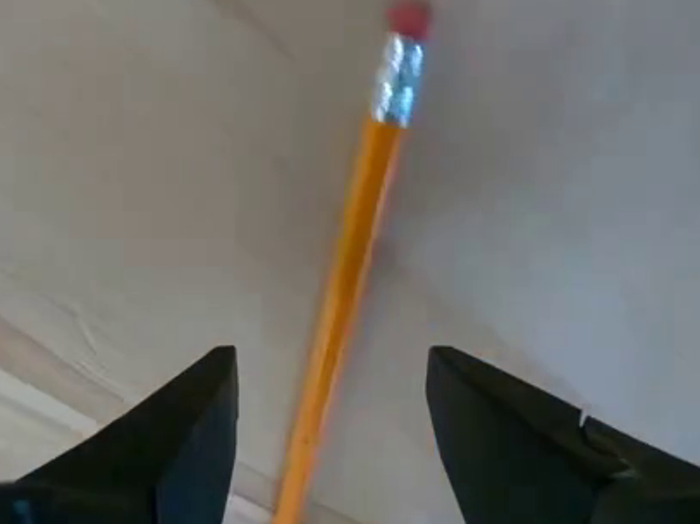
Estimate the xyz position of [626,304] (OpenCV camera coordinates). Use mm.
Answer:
(68, 11, 145)

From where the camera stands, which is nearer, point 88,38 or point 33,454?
point 88,38

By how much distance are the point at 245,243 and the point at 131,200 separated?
0.088ft

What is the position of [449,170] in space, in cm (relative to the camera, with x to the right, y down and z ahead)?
(2.1, -2.0, 12.3)

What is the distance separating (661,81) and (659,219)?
0.032m

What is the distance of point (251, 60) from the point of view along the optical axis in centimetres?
10.8

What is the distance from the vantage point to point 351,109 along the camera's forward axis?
4.52 inches

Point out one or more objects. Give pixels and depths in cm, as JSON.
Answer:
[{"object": "orange pencil", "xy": [344, 282], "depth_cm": 13.4}]

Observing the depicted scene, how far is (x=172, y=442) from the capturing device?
6.4 centimetres

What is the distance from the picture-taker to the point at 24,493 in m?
0.032

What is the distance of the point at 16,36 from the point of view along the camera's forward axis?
0.101m

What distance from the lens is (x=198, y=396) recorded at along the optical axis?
0.256 feet

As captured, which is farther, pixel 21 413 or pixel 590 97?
pixel 21 413

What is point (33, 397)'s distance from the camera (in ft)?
0.469

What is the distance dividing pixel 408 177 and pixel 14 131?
0.083 metres

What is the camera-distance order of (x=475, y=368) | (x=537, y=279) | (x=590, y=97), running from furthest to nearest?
(x=537, y=279)
(x=590, y=97)
(x=475, y=368)

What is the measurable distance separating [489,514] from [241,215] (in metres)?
0.077

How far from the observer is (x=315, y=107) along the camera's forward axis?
0.373 feet
